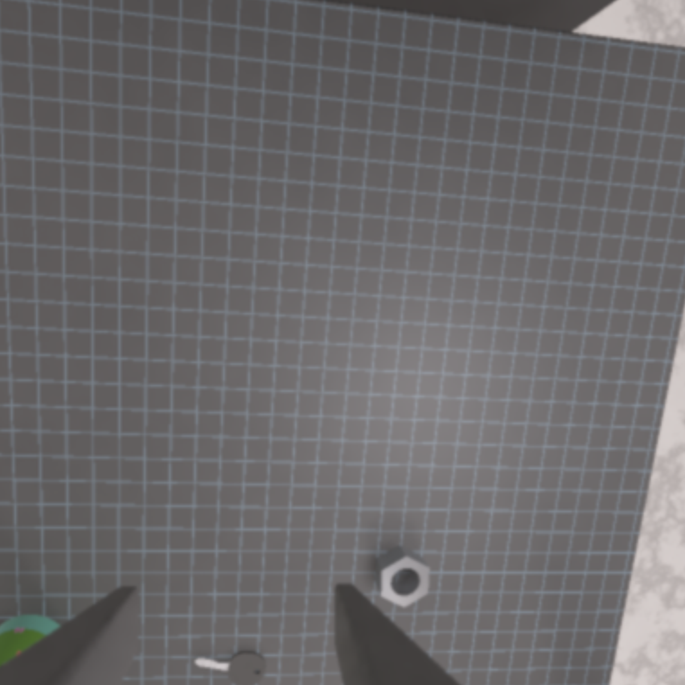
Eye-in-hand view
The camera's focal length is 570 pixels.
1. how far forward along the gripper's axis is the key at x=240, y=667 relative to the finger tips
Around 24.7 centimeters to go.
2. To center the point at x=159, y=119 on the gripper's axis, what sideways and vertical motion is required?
5.6 centimeters left and 20.5 centimeters up should do it.
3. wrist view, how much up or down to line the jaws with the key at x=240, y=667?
Just 13.8 centimeters down.
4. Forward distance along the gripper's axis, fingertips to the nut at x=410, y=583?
24.2 centimeters.
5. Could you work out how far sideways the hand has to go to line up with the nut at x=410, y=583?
10.2 centimeters right, more or less.
